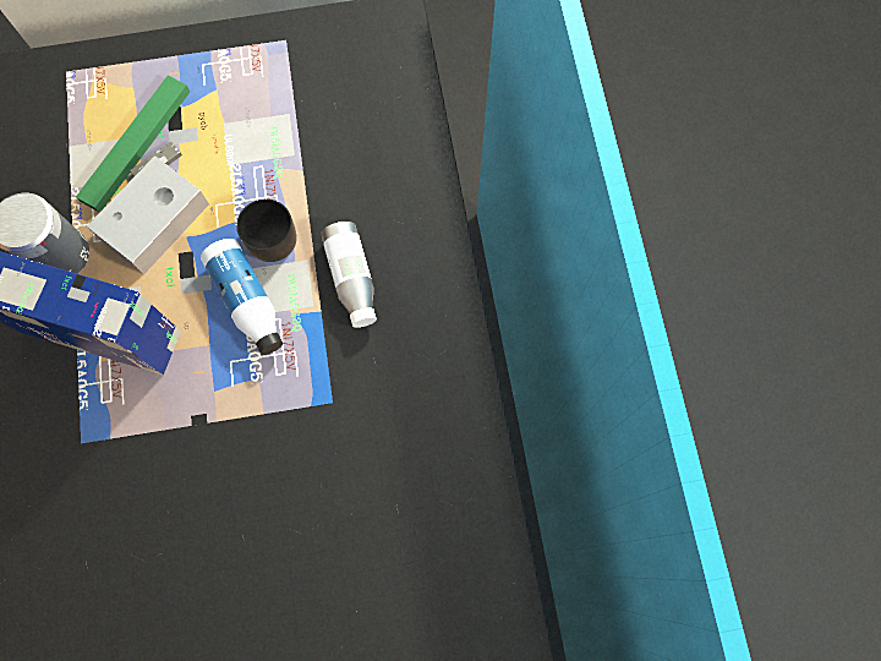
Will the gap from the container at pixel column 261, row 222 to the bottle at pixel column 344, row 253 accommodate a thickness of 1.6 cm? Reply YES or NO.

YES

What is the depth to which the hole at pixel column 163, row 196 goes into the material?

1.4 cm

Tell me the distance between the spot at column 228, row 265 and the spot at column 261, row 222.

9.2 cm

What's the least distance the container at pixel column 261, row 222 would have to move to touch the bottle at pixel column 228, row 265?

0.5 cm

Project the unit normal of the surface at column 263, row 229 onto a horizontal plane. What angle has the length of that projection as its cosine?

90°

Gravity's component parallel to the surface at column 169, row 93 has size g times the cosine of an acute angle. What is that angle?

89°

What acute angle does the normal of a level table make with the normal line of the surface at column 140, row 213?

0°

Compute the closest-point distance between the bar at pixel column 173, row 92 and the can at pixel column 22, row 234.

3.5 cm

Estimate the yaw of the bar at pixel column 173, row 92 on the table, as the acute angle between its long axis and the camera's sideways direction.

60°

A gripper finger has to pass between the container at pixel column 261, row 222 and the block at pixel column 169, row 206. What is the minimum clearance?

6.3 cm

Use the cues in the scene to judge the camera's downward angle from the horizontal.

74°

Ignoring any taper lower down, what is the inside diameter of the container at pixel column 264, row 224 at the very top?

6.4 cm

